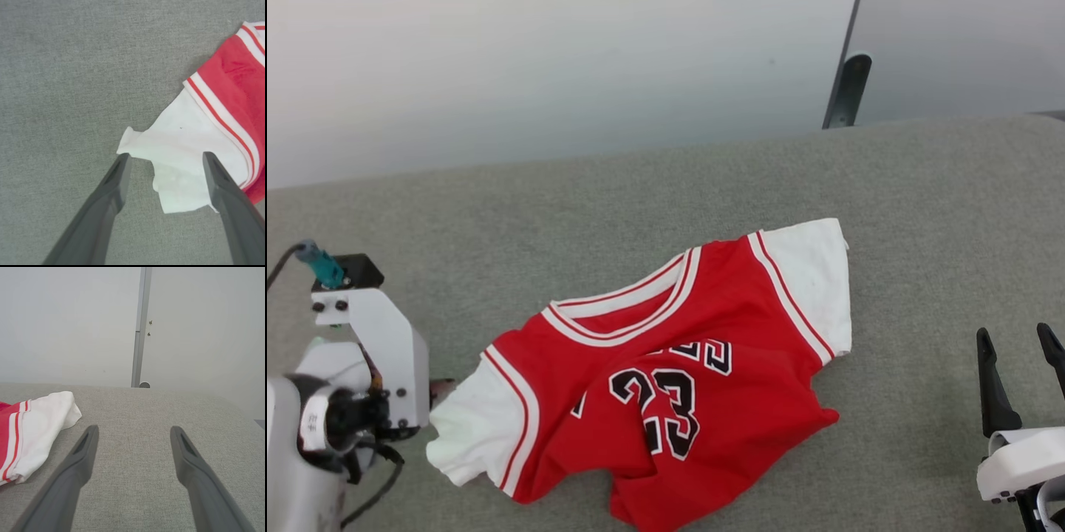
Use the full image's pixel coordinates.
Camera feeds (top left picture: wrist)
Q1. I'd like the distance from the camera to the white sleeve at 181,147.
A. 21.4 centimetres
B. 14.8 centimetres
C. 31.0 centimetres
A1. B

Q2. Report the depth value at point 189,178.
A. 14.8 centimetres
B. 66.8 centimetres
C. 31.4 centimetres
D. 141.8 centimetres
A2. A

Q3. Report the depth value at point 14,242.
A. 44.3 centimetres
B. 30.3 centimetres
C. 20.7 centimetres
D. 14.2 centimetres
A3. C

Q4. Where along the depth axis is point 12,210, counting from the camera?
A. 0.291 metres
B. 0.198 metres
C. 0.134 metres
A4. B

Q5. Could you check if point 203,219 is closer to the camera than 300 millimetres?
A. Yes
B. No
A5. A

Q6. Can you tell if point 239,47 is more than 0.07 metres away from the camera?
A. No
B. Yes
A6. B

